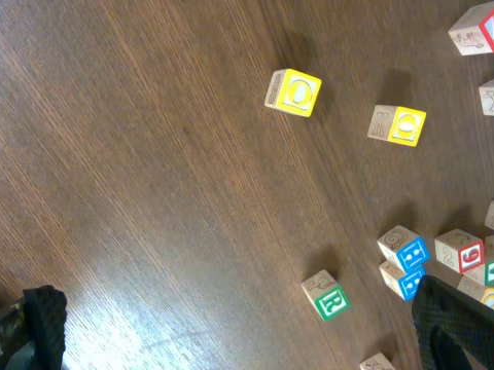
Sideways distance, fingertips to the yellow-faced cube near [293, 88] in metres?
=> right: 0.050
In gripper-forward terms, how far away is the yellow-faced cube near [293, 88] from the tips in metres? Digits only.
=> 0.193
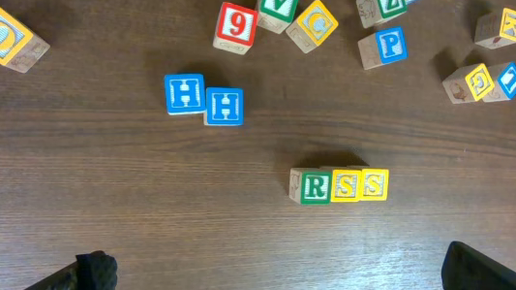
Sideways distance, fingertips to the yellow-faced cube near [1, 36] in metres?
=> left: 0.185
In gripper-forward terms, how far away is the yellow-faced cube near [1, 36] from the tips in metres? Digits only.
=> 0.158
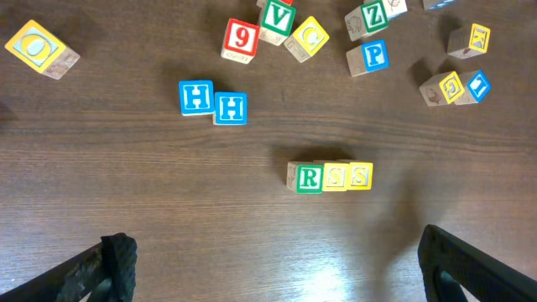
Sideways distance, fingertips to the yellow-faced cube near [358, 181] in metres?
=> right: 0.101
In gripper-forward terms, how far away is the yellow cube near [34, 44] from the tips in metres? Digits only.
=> 0.159
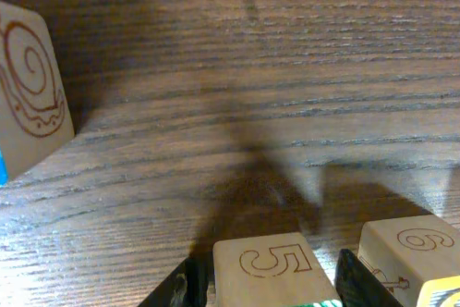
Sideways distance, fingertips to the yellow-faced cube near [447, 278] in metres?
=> right: 0.052
